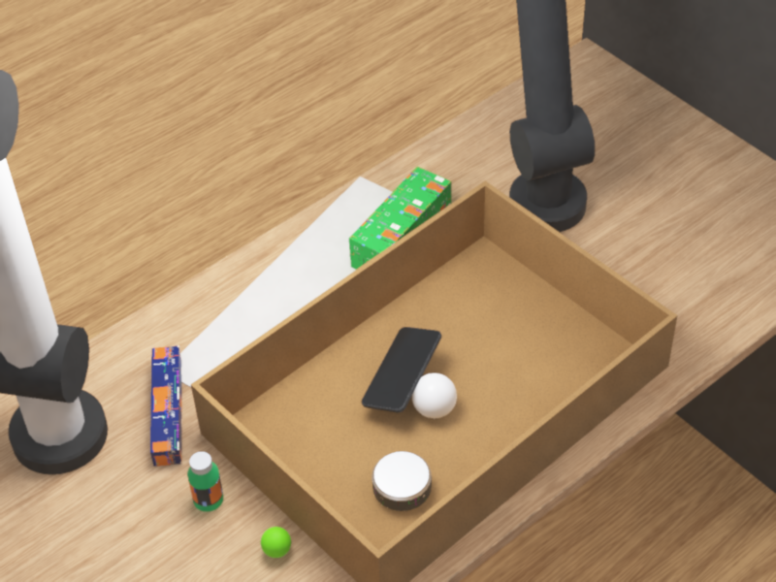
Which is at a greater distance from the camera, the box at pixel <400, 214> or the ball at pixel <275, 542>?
The box is further away.
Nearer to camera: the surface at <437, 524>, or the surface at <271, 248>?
The surface at <437, 524> is the nearer one.
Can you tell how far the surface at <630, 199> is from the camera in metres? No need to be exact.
2.6 metres or so.
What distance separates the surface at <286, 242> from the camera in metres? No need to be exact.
Looks like 2.5 metres.
